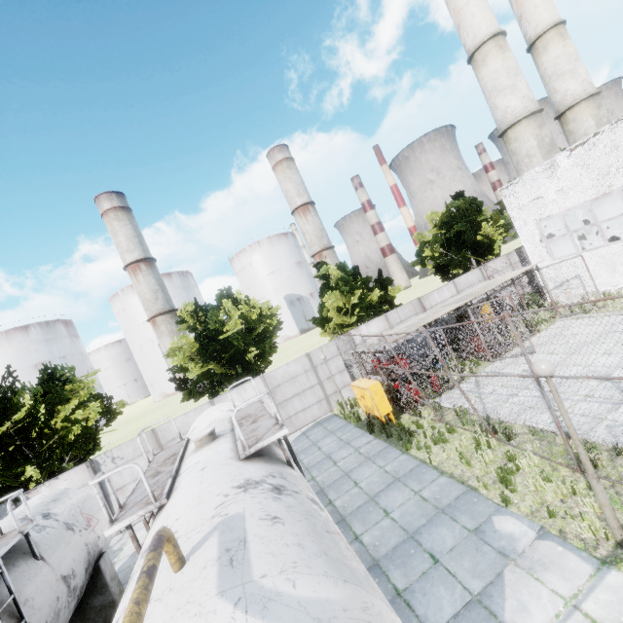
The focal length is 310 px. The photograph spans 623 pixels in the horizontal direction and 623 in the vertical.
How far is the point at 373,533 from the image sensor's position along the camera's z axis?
7996mm

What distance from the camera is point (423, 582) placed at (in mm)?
6195

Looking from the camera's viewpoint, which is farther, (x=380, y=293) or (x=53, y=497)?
(x=380, y=293)

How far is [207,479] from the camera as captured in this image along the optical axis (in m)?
4.99

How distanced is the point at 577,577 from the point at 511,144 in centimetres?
2681

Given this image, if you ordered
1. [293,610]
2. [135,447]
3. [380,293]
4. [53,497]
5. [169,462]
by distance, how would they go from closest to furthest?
[293,610] → [169,462] → [53,497] → [135,447] → [380,293]

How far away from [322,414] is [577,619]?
1396 centimetres

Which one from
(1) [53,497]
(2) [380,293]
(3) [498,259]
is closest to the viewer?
(1) [53,497]

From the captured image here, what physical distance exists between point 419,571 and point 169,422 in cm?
1336

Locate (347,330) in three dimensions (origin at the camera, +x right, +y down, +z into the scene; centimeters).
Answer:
(250, 133, 2188)

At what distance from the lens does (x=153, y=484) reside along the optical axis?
6.16 meters

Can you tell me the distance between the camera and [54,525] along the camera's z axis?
332 inches

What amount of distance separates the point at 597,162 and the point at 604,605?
17.8m

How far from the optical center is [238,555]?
2980 millimetres

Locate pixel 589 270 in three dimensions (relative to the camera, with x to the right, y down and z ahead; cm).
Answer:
(1372, -204, 1538)

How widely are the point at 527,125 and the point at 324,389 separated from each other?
76.6 ft

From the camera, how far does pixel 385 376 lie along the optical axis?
14.8 m

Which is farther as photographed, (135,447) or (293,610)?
(135,447)

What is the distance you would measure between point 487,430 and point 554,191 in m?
14.6

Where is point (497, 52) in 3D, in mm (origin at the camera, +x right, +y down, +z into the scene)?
(13278, -18478, 22188)

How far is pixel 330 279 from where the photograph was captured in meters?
22.6

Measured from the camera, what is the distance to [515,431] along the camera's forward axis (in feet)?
29.8

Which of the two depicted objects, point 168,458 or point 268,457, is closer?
point 268,457
